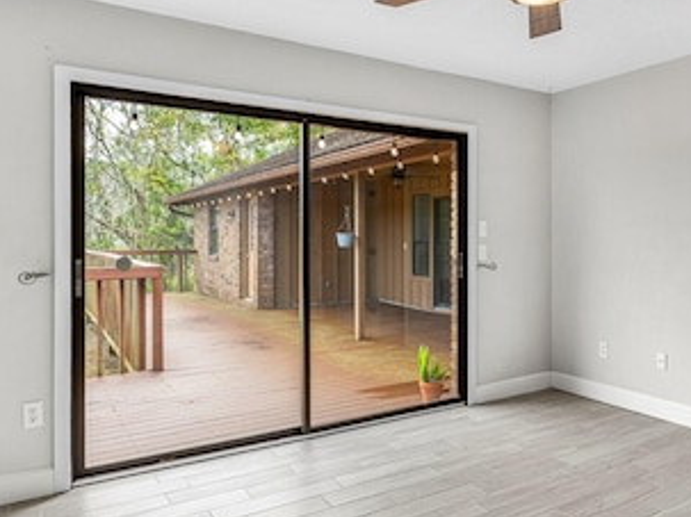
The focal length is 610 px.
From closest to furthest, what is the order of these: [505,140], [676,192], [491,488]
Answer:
[491,488], [676,192], [505,140]

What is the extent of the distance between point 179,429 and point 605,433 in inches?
108

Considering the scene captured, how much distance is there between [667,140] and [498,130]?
132 centimetres

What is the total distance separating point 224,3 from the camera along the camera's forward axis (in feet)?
11.2

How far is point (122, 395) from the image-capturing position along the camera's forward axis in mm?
4413

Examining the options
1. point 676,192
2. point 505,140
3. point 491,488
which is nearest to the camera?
point 491,488

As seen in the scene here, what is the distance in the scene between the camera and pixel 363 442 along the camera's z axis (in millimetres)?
3939

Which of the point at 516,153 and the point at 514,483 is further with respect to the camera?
the point at 516,153

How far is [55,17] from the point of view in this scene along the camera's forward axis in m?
3.45

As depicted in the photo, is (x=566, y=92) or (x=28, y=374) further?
(x=566, y=92)

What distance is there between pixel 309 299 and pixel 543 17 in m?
2.38

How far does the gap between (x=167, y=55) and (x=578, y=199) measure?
312 cm

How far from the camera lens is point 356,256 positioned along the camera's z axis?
4.99m

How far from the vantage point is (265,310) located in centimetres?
471

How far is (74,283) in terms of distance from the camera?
11.5ft

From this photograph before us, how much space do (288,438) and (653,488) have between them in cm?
225

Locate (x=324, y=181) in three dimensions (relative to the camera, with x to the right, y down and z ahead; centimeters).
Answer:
(-11, -56, 448)

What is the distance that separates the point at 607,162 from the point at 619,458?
226 cm

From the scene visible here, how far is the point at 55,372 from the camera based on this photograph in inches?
136

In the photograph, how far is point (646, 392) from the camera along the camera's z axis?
411 centimetres

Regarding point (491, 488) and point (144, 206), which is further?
point (144, 206)

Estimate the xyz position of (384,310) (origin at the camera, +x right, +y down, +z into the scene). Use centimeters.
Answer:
(38, 46, 540)

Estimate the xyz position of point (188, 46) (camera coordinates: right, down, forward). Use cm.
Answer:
(-86, -122, 371)
